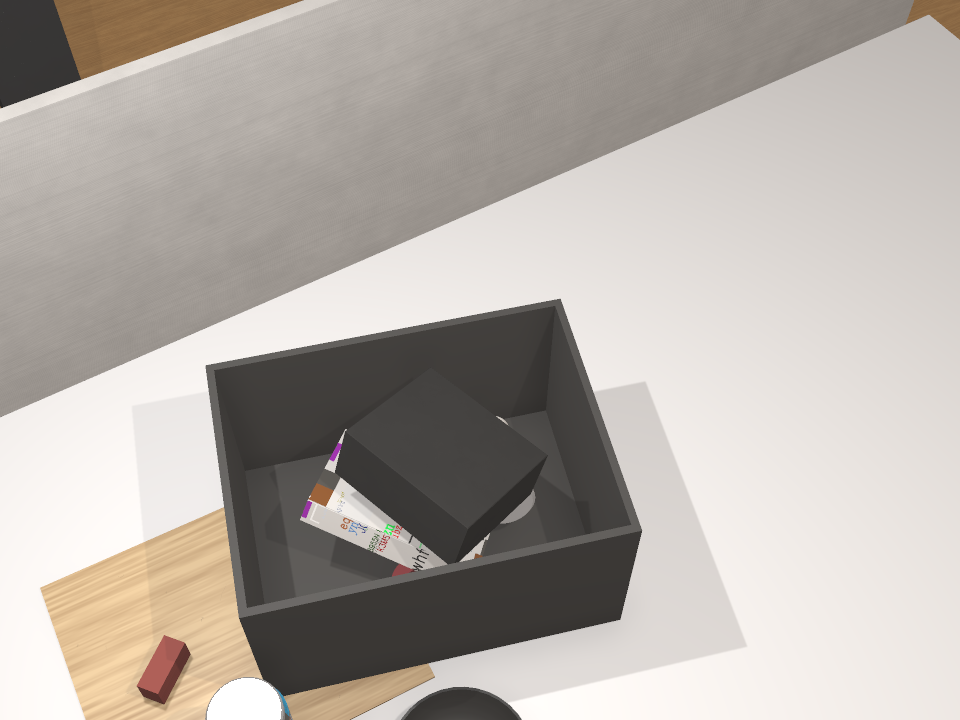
Q: The block located at (163,669) vs the spot at (506,299): is the first one farther from the camera? Return a boolean.
A: false
Q: The spot at (140,131) vs the spot at (955,22): is the first one farther from the camera? Return a boolean.
A: false
Q: The spot at (278,420) vs the spot at (752,43): is the first one farther from the camera? Return a boolean.
A: false
Q: what depth is the box located at (439,465) at
A: About 1.26 metres from the camera.
Q: From this vantage point, how far off is the spot at (338,396)?
A: About 1.41 metres.
Q: Range to the spot at (361,341)?
A: The camera is 1.34 metres from the spot at (361,341).
